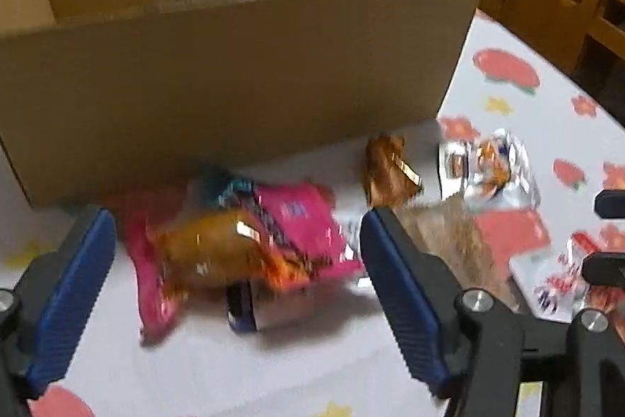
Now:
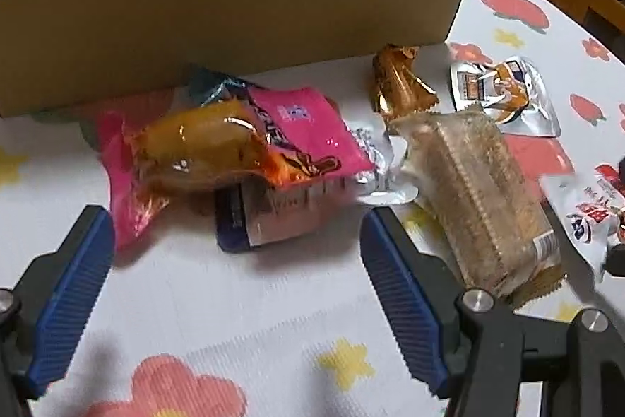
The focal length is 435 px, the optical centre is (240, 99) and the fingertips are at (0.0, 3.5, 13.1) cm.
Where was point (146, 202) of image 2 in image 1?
[170, 297]
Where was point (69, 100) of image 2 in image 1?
[94, 192]
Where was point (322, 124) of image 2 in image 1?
[318, 220]
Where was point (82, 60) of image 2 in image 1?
[105, 164]
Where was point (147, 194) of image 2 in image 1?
[171, 290]
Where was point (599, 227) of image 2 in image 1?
[566, 297]
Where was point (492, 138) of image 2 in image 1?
[467, 229]
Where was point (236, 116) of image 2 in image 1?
[243, 222]
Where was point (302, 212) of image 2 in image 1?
[300, 299]
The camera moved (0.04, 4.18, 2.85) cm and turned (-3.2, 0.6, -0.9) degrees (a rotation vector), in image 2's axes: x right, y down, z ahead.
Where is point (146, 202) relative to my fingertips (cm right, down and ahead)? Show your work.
Same point in image 1: (170, 297)
Lens distortion: too large to triangulate
Depth by eye: about 16.5 cm
Right of the camera: about -3.7 cm
Down from the camera: about 4.1 cm
Offset = (right, down, depth) - fingertips = (-3.7, 4.1, 16.5) - (0.0, 3.5, 13.1) = (-3.7, 0.6, 3.4) cm
Would closing now pinch that exact spot? no
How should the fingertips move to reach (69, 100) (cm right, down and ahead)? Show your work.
Same point in image 1: (94, 192)
Lens distortion: too large to triangulate
Depth by eye: about 21.8 cm
Right of the camera: about -9.1 cm
Down from the camera: about 0.1 cm
Offset = (right, down, depth) - fingertips = (-9.1, 0.1, 21.8) - (0.0, 3.5, 13.1) = (-9.1, -3.4, 8.7) cm
Would closing now pinch that exact spot? no
